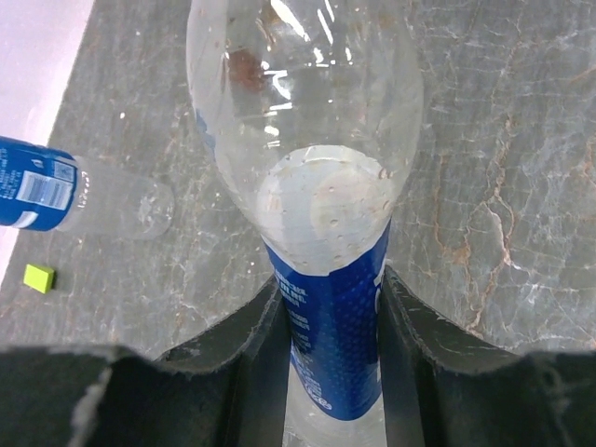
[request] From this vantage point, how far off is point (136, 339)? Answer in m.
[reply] Point (136, 339) sits about 0.42 m away.
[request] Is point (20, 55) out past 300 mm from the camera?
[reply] yes
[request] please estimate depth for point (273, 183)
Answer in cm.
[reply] 10 cm from the camera.
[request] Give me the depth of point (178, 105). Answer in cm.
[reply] Around 43 cm.
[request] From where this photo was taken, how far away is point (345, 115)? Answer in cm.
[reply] Its depth is about 10 cm.
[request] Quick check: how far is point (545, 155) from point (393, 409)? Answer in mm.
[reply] My estimate is 192 mm.
